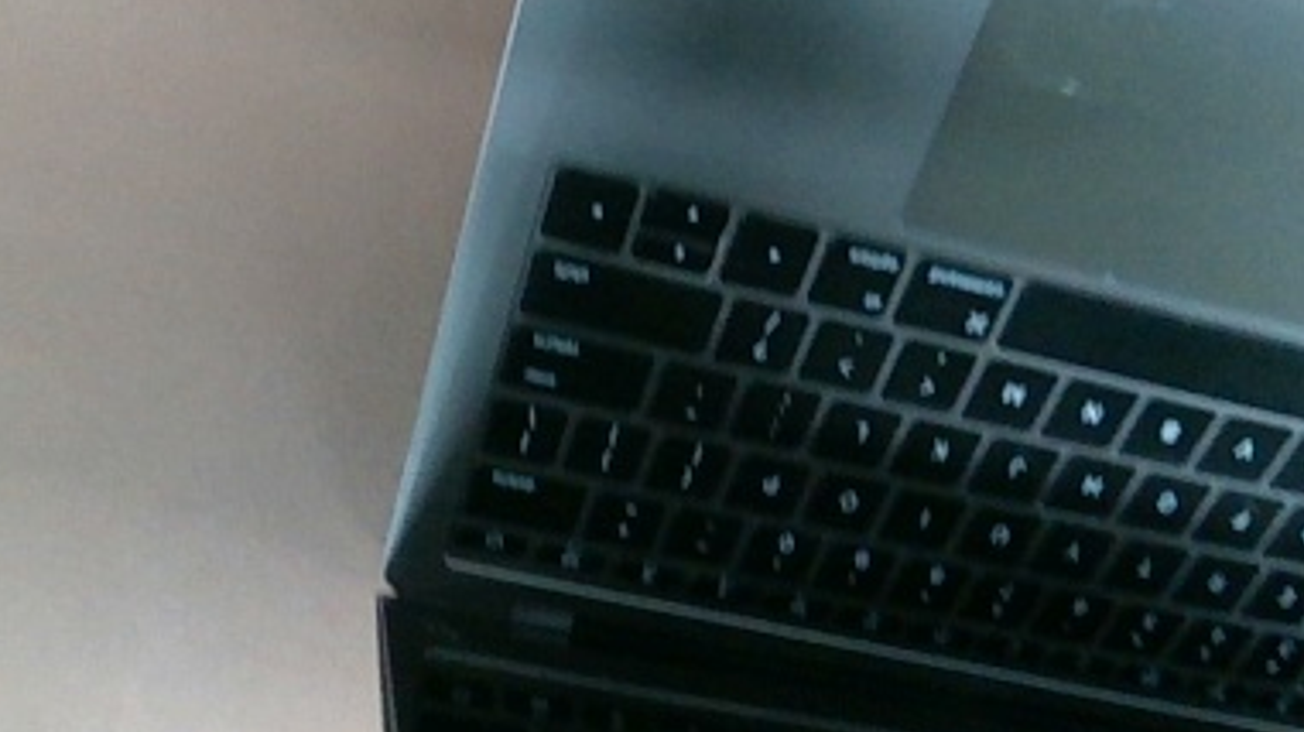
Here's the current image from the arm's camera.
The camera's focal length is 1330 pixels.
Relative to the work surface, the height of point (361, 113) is 0 millimeters.
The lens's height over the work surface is 251 millimeters.
